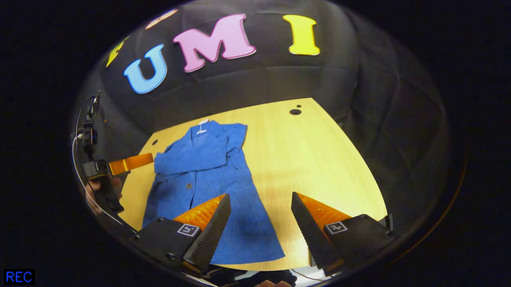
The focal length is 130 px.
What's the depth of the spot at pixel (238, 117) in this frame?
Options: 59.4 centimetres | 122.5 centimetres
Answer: 59.4 centimetres
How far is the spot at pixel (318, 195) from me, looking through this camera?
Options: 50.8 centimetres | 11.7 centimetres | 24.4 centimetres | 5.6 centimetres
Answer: 24.4 centimetres
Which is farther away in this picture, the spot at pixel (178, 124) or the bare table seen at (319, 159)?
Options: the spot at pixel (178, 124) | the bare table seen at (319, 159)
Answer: the spot at pixel (178, 124)
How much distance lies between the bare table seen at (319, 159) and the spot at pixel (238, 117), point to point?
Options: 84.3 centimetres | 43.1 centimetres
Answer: 43.1 centimetres
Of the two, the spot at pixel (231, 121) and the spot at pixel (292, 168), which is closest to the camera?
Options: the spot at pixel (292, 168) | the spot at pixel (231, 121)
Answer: the spot at pixel (292, 168)
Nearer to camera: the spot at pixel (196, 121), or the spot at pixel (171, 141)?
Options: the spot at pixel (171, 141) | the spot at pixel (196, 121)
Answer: the spot at pixel (171, 141)
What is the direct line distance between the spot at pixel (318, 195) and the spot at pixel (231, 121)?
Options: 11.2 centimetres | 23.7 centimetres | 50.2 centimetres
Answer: 50.2 centimetres
